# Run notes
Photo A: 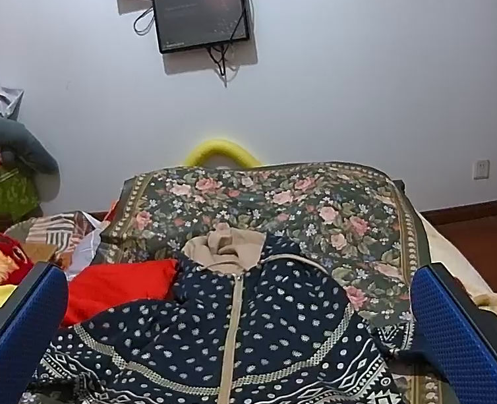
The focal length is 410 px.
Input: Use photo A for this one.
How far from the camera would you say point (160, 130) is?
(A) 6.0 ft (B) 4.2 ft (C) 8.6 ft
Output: (A)
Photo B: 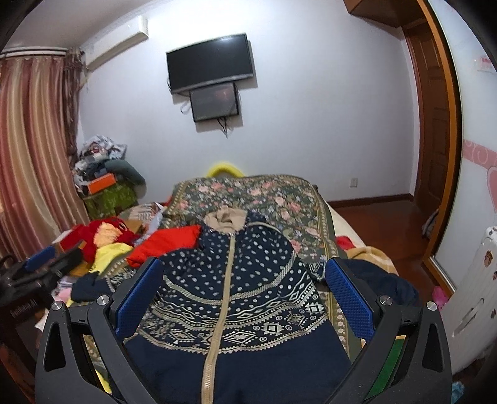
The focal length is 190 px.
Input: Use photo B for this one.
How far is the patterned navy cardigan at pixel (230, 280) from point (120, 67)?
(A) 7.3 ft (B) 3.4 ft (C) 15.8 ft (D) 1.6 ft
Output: (A)
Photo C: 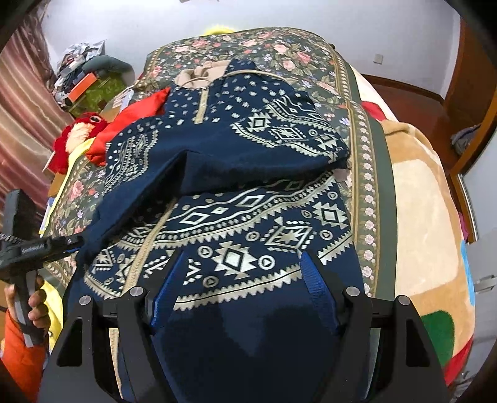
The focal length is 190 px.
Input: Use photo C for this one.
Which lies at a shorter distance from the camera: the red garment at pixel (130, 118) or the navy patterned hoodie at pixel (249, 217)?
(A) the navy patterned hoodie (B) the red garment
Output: (A)
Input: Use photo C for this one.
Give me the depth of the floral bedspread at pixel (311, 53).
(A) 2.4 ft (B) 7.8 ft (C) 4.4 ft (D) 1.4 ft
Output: (D)
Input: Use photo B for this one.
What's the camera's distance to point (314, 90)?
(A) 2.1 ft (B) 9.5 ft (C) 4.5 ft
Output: (C)
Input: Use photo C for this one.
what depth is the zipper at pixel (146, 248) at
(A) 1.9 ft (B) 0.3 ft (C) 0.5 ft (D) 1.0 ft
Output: (C)
